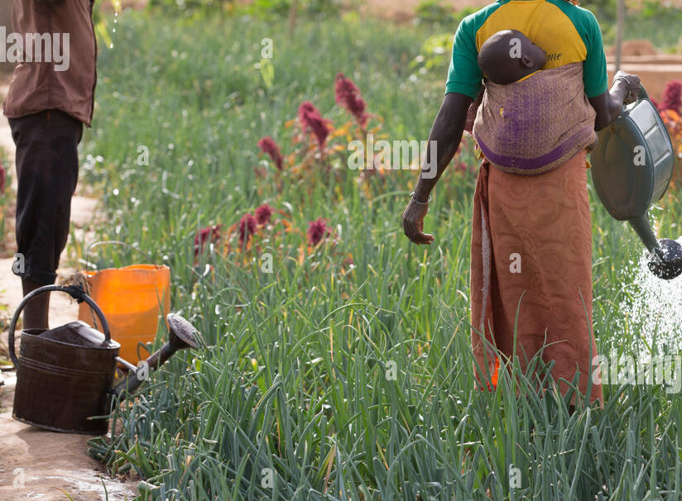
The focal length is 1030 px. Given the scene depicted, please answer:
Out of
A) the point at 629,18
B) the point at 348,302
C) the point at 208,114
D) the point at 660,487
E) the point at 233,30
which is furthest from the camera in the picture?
the point at 629,18

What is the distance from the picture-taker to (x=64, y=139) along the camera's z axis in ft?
11.7

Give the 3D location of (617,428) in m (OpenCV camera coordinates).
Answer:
(0.72, 0.47, 2.69)

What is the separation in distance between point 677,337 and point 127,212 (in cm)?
299

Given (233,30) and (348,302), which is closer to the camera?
(348,302)

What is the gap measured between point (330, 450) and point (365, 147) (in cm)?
291

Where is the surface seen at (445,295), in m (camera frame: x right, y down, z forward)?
(0.34, 0.15, 3.40)

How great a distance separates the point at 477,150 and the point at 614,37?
10.7m

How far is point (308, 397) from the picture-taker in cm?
292

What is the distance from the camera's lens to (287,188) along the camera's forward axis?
5.20 m

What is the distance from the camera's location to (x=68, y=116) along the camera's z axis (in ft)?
11.7

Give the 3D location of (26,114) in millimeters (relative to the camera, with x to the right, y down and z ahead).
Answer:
(-1064, -462, 3526)

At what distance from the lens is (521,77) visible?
8.77ft

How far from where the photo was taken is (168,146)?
625cm

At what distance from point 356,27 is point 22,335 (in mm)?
9361

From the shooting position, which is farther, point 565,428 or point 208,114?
point 208,114

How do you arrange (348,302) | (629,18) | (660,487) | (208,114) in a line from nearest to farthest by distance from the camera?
(660,487) → (348,302) → (208,114) → (629,18)

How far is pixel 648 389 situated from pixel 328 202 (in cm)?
237

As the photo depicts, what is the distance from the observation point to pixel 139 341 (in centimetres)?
372

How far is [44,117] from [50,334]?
2.48 ft

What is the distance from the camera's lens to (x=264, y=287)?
3517 mm

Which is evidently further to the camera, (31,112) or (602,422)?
(31,112)

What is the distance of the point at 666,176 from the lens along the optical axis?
303 centimetres
